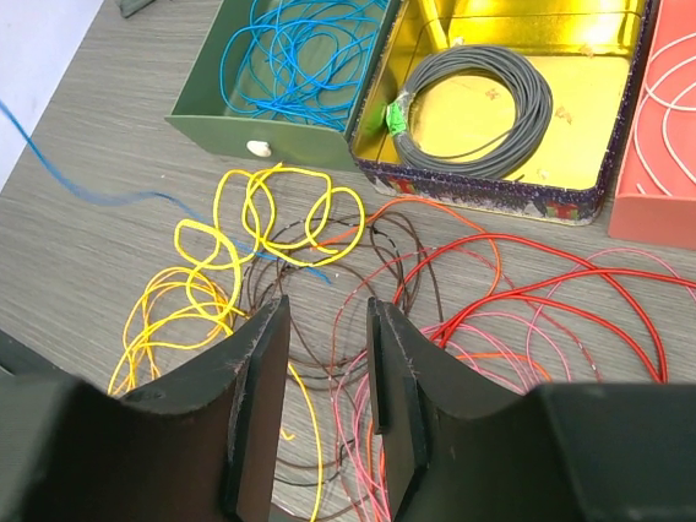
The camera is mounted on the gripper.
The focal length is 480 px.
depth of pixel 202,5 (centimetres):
56
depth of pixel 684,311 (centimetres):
28
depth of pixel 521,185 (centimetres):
29
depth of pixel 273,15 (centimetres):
49
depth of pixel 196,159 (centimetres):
48
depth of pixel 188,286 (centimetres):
43
